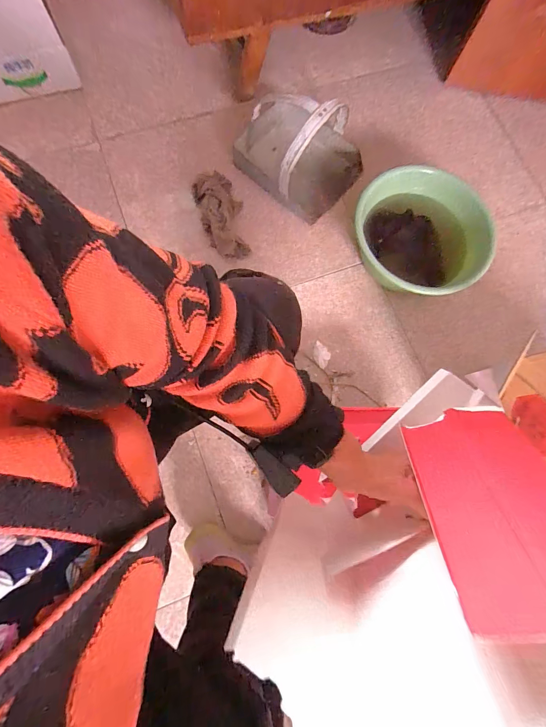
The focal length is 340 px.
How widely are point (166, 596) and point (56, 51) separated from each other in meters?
1.319

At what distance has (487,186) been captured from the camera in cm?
100.3

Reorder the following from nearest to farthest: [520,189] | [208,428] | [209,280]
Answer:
[209,280], [208,428], [520,189]

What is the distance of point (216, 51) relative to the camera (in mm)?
870

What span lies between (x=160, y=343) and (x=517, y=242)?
1134 millimetres

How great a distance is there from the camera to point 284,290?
39.4 cm

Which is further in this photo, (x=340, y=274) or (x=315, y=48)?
(x=315, y=48)

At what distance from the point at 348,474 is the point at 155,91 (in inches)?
45.45

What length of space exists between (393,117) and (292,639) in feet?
4.177

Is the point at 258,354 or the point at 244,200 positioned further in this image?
the point at 244,200

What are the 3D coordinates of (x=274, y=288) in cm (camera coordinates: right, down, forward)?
(0.2, -8.6, 39.2)

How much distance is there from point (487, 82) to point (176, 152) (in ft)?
3.126

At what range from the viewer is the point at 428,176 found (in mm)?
876

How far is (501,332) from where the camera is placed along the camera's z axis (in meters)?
0.885

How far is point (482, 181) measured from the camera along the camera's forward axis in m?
1.006

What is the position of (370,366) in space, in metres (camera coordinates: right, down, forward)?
(0.248, 0.008, 0.868)

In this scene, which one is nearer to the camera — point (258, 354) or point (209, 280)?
point (209, 280)

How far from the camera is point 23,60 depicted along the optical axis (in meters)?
0.864

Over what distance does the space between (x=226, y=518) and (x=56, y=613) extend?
636 millimetres

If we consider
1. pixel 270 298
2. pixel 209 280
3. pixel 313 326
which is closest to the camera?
pixel 209 280

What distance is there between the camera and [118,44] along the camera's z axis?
980mm

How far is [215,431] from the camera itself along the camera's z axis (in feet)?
2.603

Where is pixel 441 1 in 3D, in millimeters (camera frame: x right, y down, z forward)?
(460, -987, 928)
